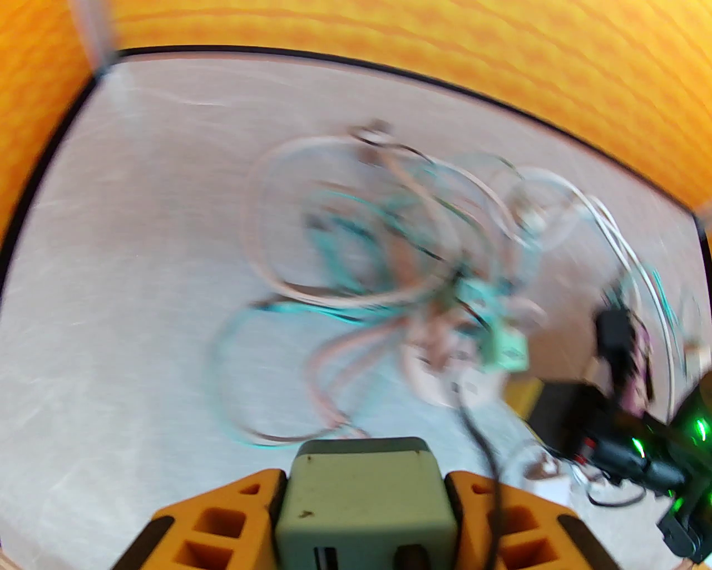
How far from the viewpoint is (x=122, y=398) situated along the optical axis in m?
0.279

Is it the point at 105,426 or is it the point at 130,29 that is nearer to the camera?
the point at 105,426

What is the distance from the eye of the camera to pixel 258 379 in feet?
1.005

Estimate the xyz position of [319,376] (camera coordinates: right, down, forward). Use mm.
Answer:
(-31, 66, 316)

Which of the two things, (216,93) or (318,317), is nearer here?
(318,317)

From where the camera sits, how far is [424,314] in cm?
33.8

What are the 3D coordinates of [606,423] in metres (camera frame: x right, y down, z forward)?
(0.189, 0.095, 0.220)

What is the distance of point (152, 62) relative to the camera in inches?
14.94

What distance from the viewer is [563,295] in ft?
1.249

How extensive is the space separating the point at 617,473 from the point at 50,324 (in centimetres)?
53.6

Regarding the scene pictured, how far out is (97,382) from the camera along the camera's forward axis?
0.908 ft

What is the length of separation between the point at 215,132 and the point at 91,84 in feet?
0.884

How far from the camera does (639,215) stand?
0.454 metres

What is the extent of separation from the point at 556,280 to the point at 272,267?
1.018 ft

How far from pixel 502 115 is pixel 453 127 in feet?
0.317

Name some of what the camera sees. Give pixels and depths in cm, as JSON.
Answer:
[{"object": "blurred socket", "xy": [445, 383], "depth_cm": 30.2}, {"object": "grey-green plug", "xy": [361, 502], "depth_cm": 7.5}]

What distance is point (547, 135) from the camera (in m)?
0.451

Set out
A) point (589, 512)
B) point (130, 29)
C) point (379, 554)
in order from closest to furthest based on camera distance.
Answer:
point (379, 554) → point (589, 512) → point (130, 29)
